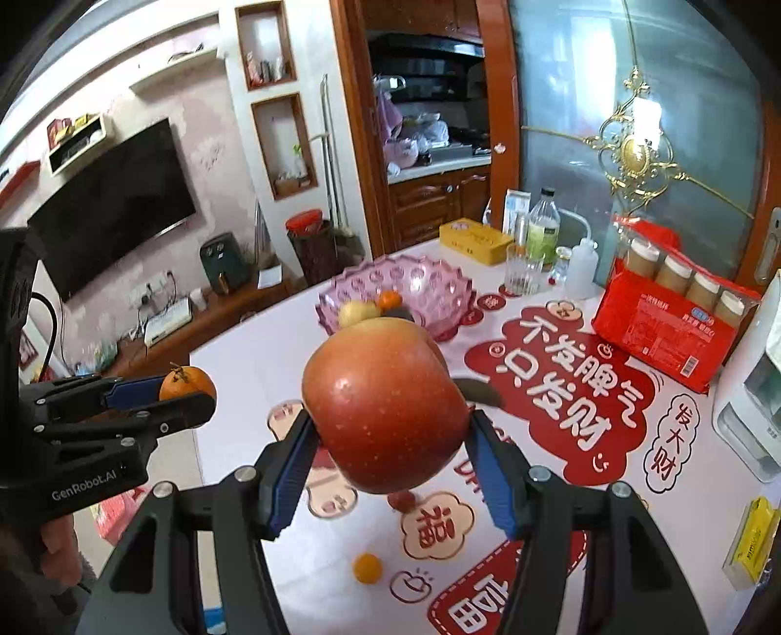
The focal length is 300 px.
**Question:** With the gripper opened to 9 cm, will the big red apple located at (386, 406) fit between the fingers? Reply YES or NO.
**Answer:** YES

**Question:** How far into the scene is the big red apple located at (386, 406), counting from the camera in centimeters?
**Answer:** 9.1

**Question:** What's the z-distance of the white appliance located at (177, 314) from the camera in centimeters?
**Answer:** 134.1

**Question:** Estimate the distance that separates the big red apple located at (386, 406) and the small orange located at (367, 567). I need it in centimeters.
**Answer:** 26.9

